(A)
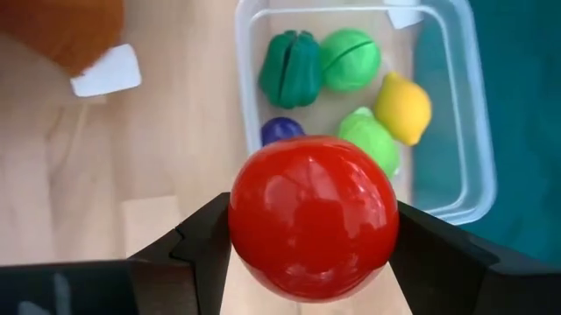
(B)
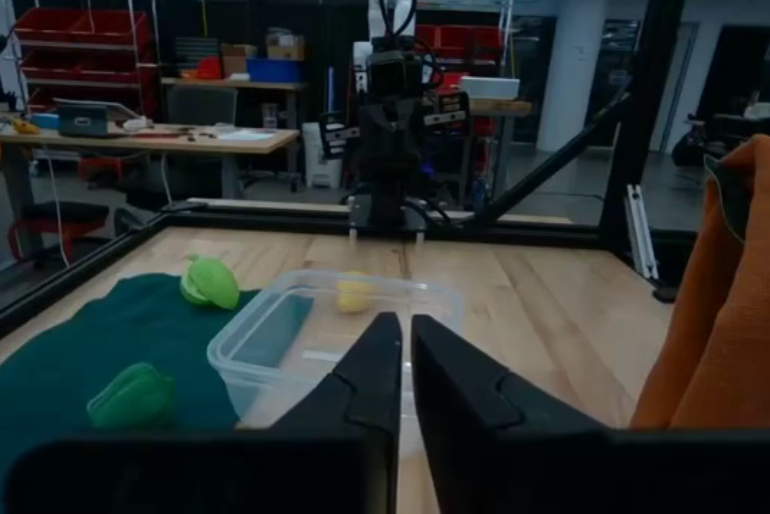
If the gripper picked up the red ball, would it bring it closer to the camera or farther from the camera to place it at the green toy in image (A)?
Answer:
Farther
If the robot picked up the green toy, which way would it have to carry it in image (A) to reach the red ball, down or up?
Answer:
Down
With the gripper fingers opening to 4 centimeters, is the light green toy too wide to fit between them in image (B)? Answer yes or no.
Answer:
Yes
